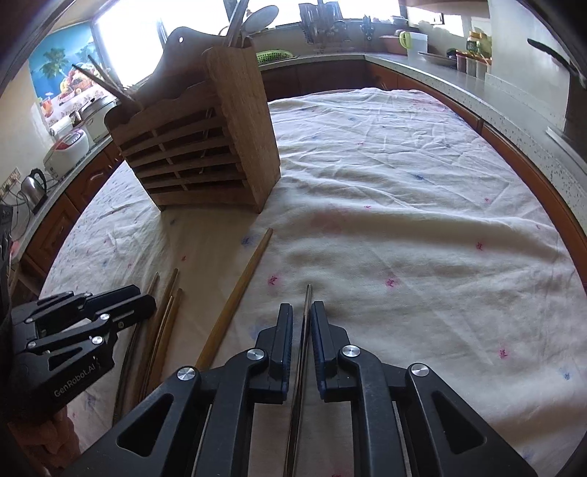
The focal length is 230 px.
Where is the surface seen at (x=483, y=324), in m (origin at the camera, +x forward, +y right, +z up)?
(0.096, 0.111, -0.044)

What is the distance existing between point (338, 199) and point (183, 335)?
0.155 metres

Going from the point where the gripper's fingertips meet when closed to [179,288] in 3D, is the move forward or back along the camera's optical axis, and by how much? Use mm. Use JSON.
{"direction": "forward", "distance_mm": 20}

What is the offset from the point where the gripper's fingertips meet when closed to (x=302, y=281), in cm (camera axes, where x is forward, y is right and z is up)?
(1.1, 0.1, 1.8)

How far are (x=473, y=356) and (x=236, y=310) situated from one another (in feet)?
0.482

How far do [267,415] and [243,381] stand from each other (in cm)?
5.1

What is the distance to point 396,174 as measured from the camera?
18.8 cm

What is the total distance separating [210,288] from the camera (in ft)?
0.487

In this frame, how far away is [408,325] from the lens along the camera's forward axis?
0.361 feet

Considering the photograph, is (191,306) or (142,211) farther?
(142,211)

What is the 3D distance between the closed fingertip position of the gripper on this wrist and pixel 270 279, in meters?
0.031

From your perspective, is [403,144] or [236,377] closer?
[236,377]

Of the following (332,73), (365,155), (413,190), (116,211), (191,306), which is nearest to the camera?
(191,306)

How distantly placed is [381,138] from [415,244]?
16.3cm

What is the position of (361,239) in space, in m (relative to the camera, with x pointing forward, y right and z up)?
(0.152, 0.043, 0.009)

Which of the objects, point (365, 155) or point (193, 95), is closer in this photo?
point (193, 95)

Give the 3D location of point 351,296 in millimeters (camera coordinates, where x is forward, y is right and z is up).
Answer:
(128, 31, -26)

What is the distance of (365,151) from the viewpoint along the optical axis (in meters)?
0.220

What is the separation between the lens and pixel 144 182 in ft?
0.632

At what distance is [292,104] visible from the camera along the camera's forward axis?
0.356 metres

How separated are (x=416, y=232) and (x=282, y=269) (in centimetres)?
9.8

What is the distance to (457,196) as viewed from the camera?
0.159 metres

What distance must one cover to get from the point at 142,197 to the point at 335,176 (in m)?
0.265

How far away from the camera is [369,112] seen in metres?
0.295

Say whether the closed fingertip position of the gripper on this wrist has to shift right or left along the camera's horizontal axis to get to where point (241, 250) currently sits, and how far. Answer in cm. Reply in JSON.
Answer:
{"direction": "left", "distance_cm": 4.3}

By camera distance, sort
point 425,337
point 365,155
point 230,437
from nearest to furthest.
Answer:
point 230,437 < point 425,337 < point 365,155

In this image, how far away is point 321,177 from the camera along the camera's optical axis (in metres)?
0.202
